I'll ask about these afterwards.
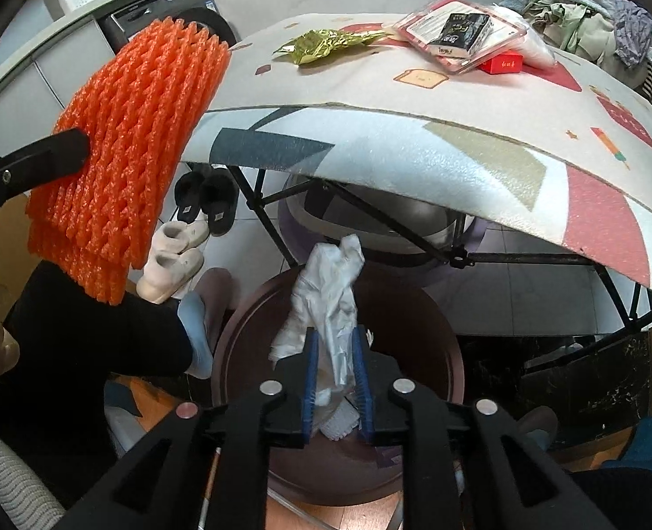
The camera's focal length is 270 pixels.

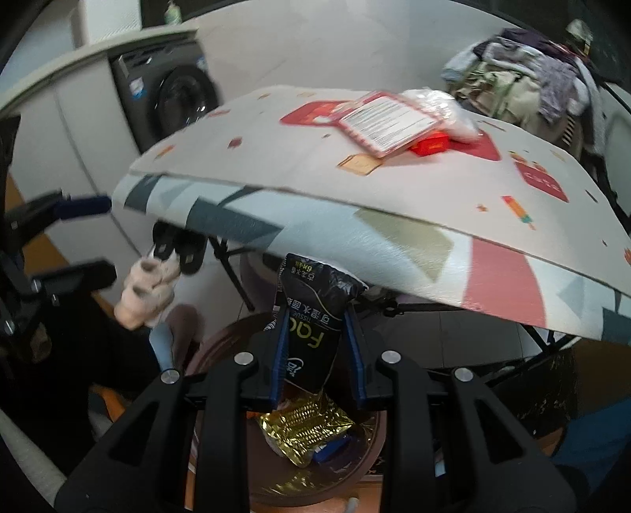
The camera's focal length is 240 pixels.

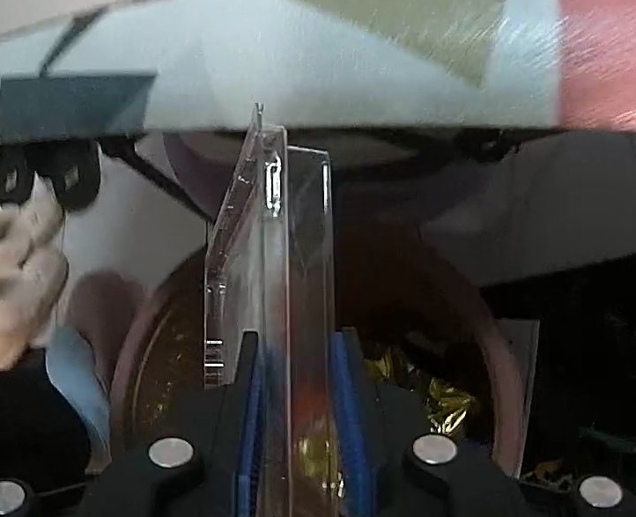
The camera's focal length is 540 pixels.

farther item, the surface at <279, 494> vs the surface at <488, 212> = surface at <488, 212>
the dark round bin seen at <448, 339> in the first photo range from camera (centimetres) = 23.3
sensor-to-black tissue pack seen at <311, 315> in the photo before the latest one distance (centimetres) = 11.3
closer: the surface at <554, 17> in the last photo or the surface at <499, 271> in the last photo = surface at <554, 17> in the last photo
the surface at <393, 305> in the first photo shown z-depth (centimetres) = 30.0
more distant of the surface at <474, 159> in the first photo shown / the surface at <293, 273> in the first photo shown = surface at <293, 273> in the first photo shown
